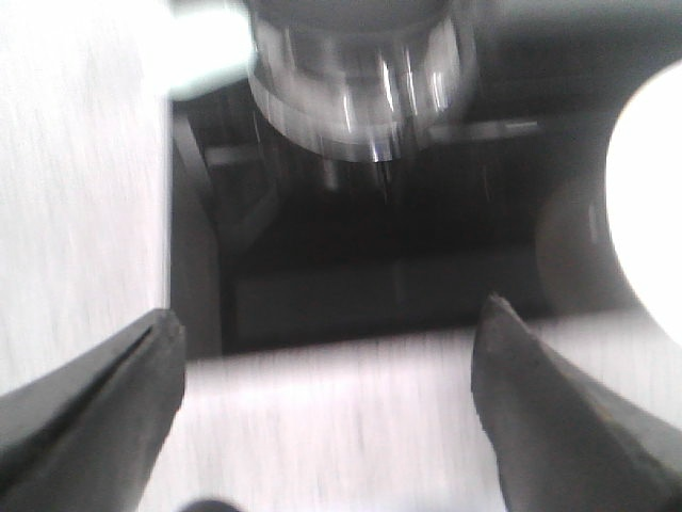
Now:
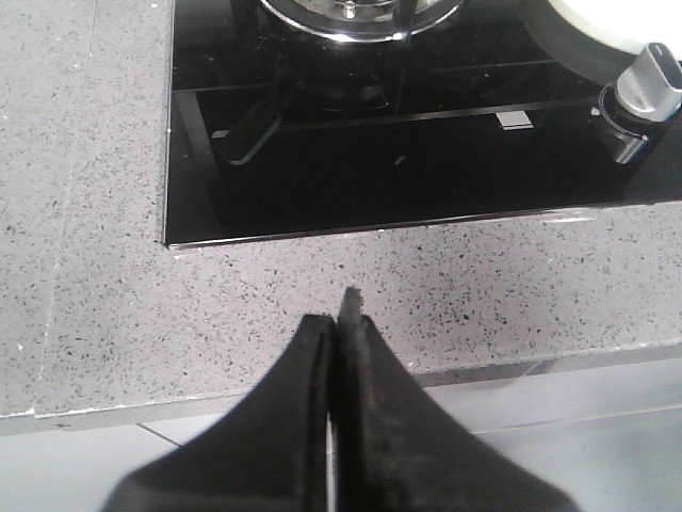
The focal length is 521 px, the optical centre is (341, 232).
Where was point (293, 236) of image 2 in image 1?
[294, 345]
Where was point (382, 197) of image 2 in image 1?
[381, 302]
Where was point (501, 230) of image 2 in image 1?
hidden
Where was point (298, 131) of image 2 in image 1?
[298, 227]
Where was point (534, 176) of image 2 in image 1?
[532, 278]
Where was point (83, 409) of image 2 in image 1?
out of view
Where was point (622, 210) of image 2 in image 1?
[618, 315]
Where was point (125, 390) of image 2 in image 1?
out of view
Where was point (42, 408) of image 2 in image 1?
out of view
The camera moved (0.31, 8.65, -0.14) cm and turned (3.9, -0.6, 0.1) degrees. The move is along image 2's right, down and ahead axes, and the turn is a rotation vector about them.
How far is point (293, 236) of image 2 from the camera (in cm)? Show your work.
Match in image 1: (294, 345)
Lens distortion: small
Corrected for the turn = (294, 345) rotated by (-3.9, 0.6, -0.1) degrees = (299, 383)
Disparity in y = 383 - 236 = 147 px
Pixels from centre = 383 - 232 = 151 px
Depth = (focal length · move down - pixels from centre · move ahead) / disparity = (521 · 8.65 - 151 · (-0.14)) / 147 = (4506.65 - (-21.14)) / 147 = 4527.79 / 147 = 30.8 cm
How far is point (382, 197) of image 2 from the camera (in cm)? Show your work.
Match in image 1: (381, 302)
Lens distortion: small
Corrected for the turn = (381, 302) rotated by (-3.9, 0.6, -0.1) degrees = (387, 338)
Disparity in y = 338 - 197 = 141 px
Pixels from centre = 338 - 232 = 106 px
Depth = (focal length · move down - pixels from centre · move ahead) / disparity = (521 · 8.65 - 106 · (-0.14)) / 141 = (4506.65 - (-14.84)) / 141 = 4521.49 / 141 = 32.1 cm
